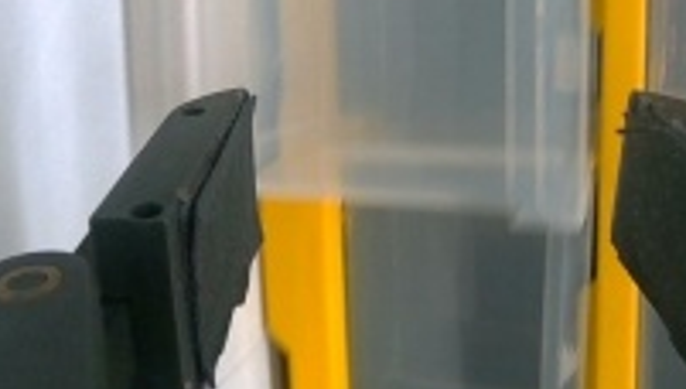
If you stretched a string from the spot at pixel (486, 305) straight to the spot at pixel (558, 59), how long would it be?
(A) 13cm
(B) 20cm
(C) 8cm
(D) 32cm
C
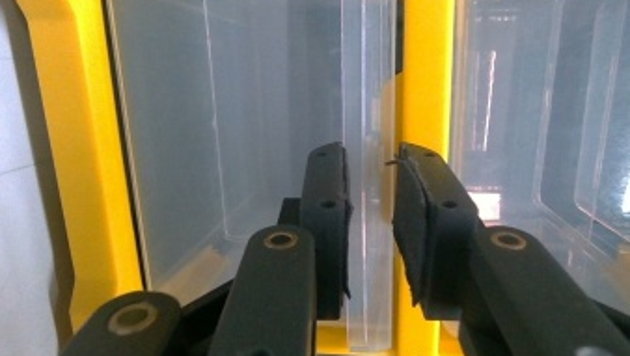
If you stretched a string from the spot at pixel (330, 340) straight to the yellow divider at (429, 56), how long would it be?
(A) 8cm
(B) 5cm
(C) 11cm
A
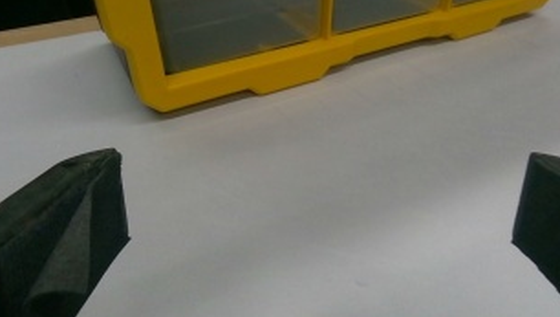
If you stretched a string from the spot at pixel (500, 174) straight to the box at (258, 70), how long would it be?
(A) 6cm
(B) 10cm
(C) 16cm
C
